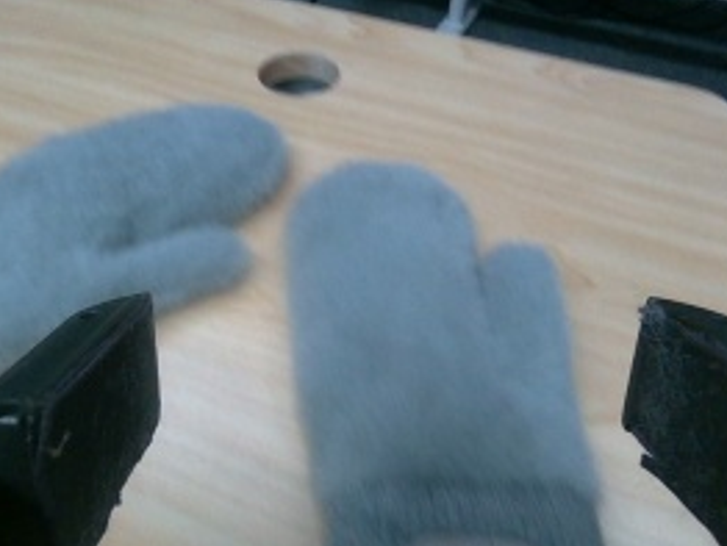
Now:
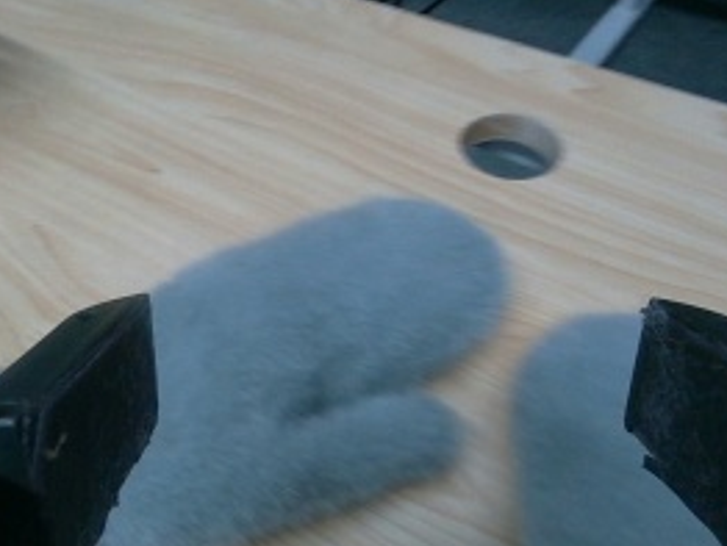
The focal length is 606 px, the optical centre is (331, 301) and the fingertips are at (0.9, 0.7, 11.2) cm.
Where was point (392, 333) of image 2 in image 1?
[190, 187]
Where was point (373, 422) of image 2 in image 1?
[176, 249]
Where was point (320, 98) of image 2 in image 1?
[140, 50]
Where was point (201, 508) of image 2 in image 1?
[33, 310]
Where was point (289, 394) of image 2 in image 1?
[105, 230]
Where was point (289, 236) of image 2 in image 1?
[105, 128]
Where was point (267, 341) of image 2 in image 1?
[84, 195]
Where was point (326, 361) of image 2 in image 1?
[134, 208]
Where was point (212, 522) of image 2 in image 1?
[43, 320]
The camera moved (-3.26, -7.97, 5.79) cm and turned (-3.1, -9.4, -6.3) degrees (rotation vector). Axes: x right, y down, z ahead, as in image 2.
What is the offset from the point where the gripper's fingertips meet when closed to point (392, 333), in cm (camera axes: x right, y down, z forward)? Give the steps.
In image 1: (190, 187)
Lens distortion: small
Corrected for the turn = (190, 187) rotated by (3.1, 9.4, 6.3) degrees = (305, 146)
Shift in y = 146 - 333 = -187 px
Pixels from centre = 146 - 301 = -155 px
Depth = (focal length * move down - pixels from centre * move ahead) / shift = (606 * (-7.97) - (-155) * 5.79) / (-187) = (-4829.82 - (-897.45)) / (-187) = -3932.37 / (-187) = 21.0 cm
Right of the camera = (x - centre x) * depth / focal length = (392 - 331) * 21.0 / 606 = 2.1 cm
Down from the camera = (y - centre y) * depth / focal length = (333 - 301) * 21.0 / 606 = 1.1 cm
Offset = (right, down, depth) - fingertips = (2.1, 1.1, 21.0) - (0.9, 0.7, 11.2) = (1.2, 0.4, 9.8) cm
Between the fingers? no
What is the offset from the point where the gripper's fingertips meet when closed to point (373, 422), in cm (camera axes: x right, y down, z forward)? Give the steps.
In image 1: (176, 249)
Lens distortion: small
Corrected for the turn = (176, 249) rotated by (3.1, 9.4, 6.3) degrees = (286, 207)
Shift in y = 207 - 422 = -215 px
Pixels from centre = 207 - 301 = -94 px
Depth = (focal length * move down - pixels from centre * move ahead) / shift = (606 * (-7.97) - (-94) * 5.79) / (-215) = (-4829.82 - (-544.26)) / (-215) = -4285.56 / (-215) = 19.9 cm
Right of the camera = (x - centre x) * depth / focal length = (373 - 331) * 19.9 / 606 = 1.4 cm
Down from the camera = (y - centre y) * depth / focal length = (422 - 301) * 19.9 / 606 = 4.0 cm
Offset = (right, down, depth) - fingertips = (1.4, 4.0, 19.9) - (0.9, 0.7, 11.2) = (0.5, 3.3, 8.7) cm
Between the fingers? no
